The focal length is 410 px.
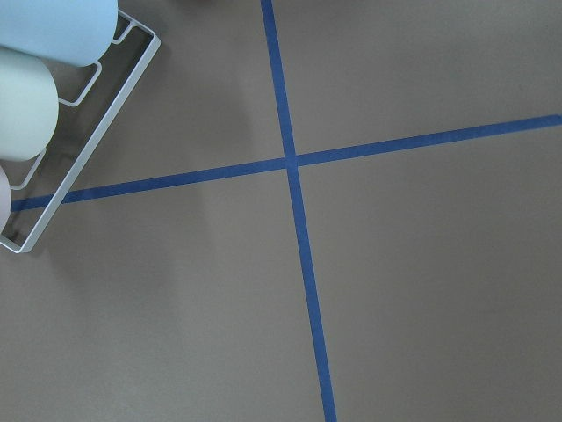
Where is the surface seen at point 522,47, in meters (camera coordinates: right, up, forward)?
(0.208, 0.143, 0.350)

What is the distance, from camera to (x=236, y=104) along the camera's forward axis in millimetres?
360

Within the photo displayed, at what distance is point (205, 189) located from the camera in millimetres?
360

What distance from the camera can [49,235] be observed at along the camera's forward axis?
14.38 inches

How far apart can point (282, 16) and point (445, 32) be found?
0.468 feet

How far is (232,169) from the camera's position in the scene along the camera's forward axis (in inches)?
14.15

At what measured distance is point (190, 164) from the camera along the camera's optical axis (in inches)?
14.22

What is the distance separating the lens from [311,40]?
1.176 feet

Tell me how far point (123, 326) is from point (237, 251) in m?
0.12

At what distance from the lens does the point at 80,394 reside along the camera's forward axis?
362 mm

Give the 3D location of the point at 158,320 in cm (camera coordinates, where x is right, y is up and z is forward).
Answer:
(-10.8, -9.4, 36.0)

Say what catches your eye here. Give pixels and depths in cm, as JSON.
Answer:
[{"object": "cup rack", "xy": [111, 111], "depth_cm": 35.7}]

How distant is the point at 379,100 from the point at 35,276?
1.124ft

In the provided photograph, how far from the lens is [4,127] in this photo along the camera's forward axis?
251mm

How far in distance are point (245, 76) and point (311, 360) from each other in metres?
0.26
